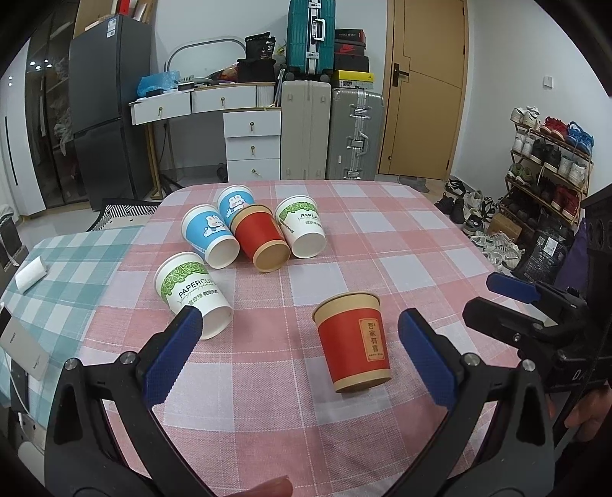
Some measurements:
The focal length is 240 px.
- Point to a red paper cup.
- x=354, y=342
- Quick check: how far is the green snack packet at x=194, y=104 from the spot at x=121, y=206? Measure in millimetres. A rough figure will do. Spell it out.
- Not found.
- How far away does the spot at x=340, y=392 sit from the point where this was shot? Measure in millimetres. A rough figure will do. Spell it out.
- One hundred eighty-four millimetres.
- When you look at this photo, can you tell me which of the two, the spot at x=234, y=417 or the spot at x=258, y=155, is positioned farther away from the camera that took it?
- The spot at x=258, y=155.
